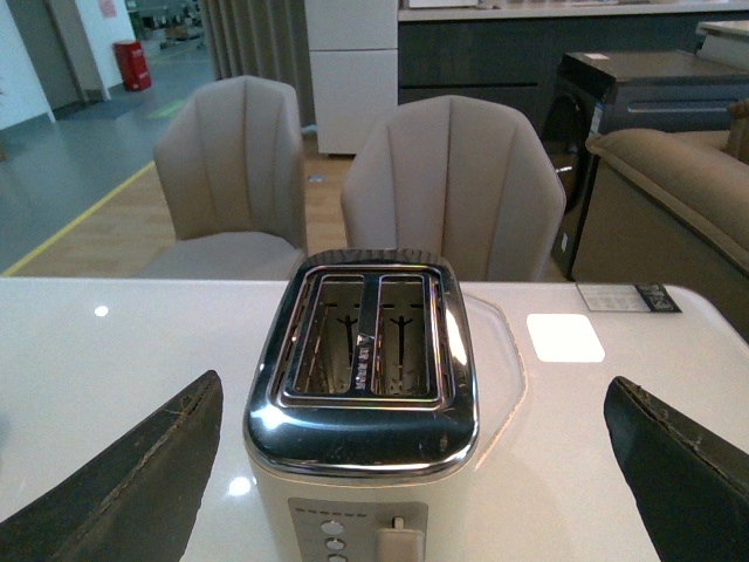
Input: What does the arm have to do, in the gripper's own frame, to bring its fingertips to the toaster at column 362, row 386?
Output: 0.7 inches left, then 5.6 inches down, then 6.3 inches forward
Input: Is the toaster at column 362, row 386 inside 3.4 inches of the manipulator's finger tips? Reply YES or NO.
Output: NO
